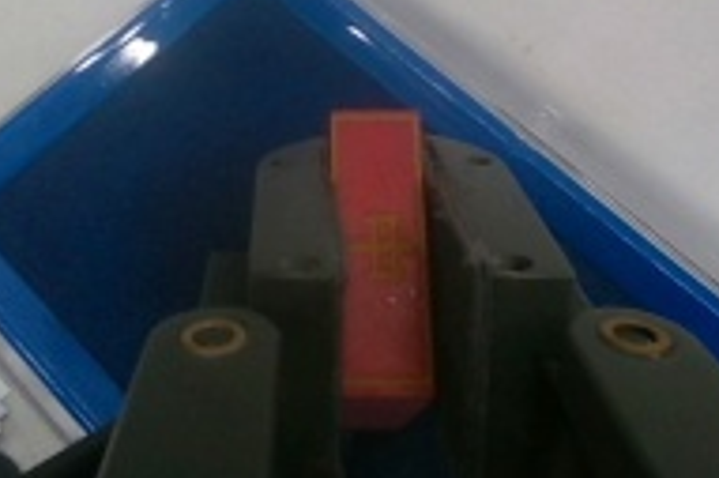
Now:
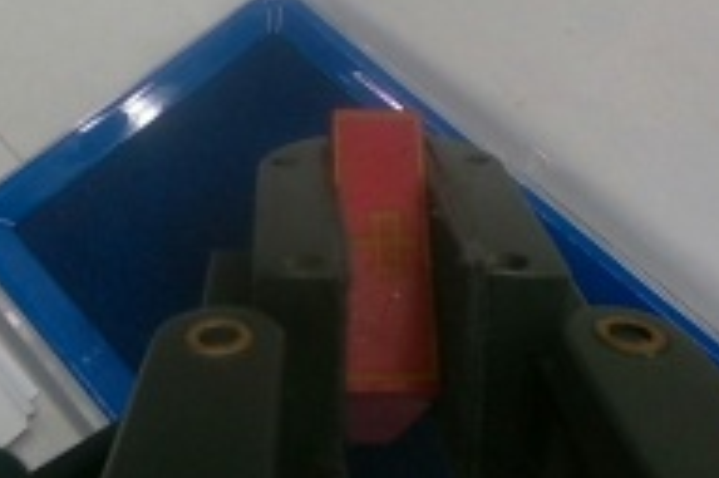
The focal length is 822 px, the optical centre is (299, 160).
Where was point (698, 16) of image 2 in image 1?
out of view
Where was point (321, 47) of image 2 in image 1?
out of view
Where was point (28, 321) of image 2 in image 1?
out of view
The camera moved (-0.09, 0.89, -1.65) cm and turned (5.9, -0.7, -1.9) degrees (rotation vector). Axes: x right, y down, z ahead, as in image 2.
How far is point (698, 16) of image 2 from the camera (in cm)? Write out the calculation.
Match in image 1: out of view, so can't triangulate
Depth: about 19.2 cm
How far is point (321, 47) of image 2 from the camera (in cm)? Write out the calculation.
Match in image 1: out of view, so can't triangulate
Depth: about 16.8 cm
